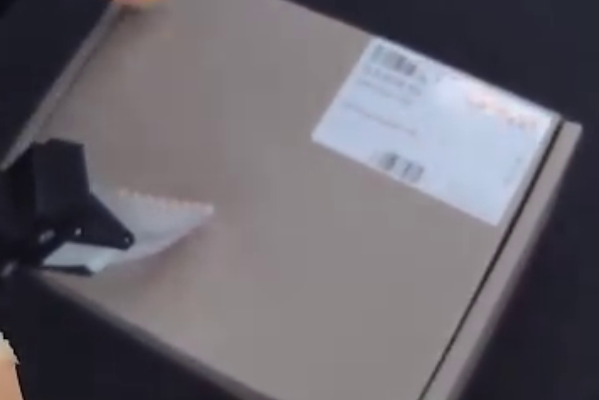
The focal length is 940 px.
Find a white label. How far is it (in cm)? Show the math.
Position in the image: (410, 117)
Endpoints: (343, 85), (531, 173)
Size in pixels = sqrt((531 - 343)^2 + (173 - 85)^2) = 208 px
Actual size: about 7.1 cm
Distance from the camera = focal length * actual size / size in pixels = 940 * 7.1 / 208 = 32.1 cm
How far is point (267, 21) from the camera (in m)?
0.332
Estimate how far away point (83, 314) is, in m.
0.389
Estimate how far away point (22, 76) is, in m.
0.441
